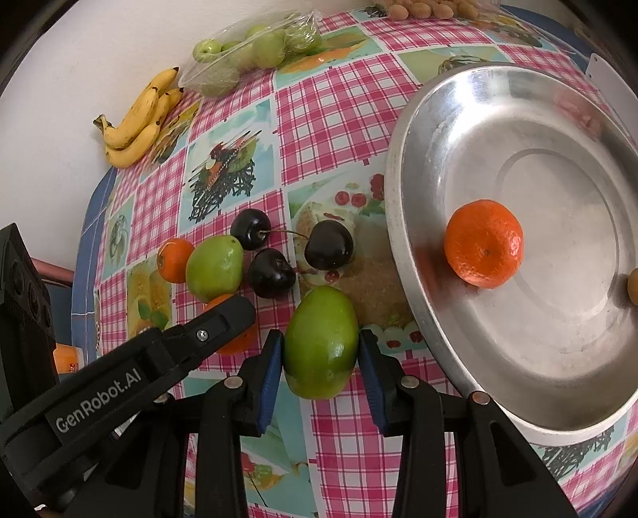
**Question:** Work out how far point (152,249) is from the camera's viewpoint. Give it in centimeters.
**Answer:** That's 22.3 cm.

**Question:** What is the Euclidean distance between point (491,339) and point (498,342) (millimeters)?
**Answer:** I'd say 5 mm.

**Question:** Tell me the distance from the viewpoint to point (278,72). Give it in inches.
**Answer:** About 7.8 in.

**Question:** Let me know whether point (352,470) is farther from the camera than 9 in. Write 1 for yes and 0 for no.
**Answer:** 0

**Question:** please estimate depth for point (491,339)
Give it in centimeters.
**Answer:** Looks like 9.7 cm.

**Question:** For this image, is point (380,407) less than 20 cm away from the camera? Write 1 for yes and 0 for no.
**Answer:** 1

